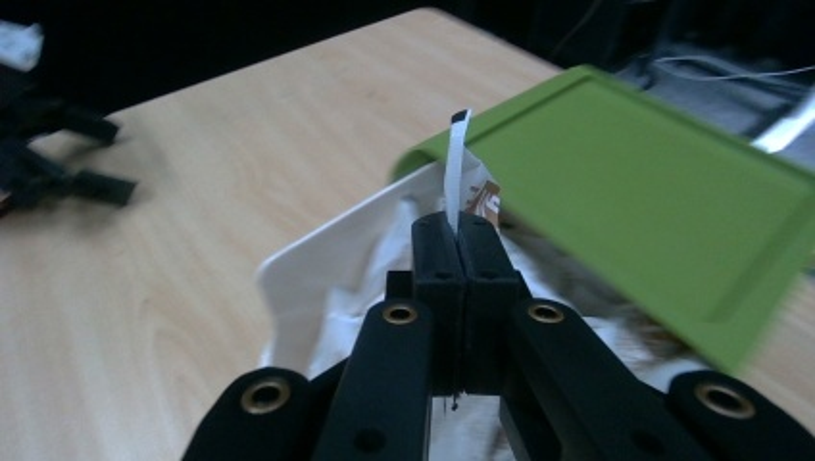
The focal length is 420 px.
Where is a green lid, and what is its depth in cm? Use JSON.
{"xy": [652, 193], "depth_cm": 17.5}
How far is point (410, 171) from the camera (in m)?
0.20
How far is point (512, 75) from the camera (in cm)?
47.8
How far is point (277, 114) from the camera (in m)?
0.43
